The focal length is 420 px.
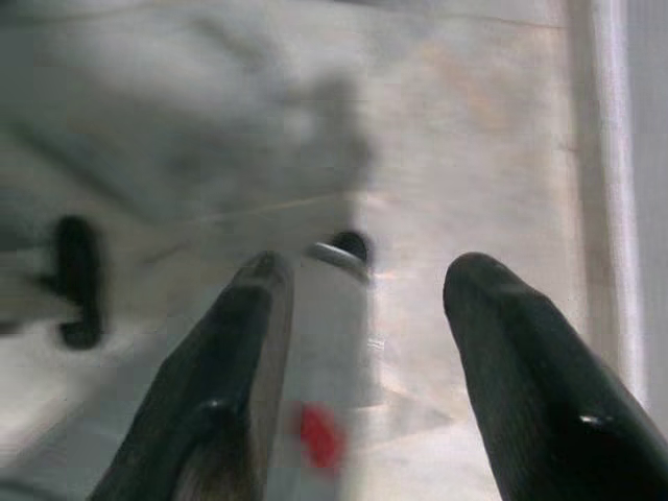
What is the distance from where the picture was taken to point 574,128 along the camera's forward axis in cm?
61.5

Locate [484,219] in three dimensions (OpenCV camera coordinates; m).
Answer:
(0.224, -0.041, 0.625)

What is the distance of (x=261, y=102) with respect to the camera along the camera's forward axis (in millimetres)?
618

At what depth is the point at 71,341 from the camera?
2.071 ft

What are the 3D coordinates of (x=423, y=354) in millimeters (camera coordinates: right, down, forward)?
(135, 162, 639)

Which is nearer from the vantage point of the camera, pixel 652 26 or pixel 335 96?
pixel 652 26

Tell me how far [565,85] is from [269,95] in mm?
432

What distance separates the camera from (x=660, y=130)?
19.00 inches

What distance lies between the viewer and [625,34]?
51.7cm

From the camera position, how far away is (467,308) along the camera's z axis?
0.088 m

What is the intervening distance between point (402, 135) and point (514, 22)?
229 millimetres

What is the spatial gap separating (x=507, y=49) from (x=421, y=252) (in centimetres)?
32.1

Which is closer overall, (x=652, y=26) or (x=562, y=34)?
(x=652, y=26)

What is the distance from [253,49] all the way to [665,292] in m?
0.622

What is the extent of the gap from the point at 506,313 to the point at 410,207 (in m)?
0.563

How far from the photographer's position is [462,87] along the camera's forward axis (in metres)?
0.615

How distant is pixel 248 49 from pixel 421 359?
0.525 meters

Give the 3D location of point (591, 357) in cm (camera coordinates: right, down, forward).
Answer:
(3.8, 1.6, 6.2)

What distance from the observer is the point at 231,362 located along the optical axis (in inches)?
2.42

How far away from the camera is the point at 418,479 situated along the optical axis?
25.70 inches

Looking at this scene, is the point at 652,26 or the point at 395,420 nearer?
the point at 652,26
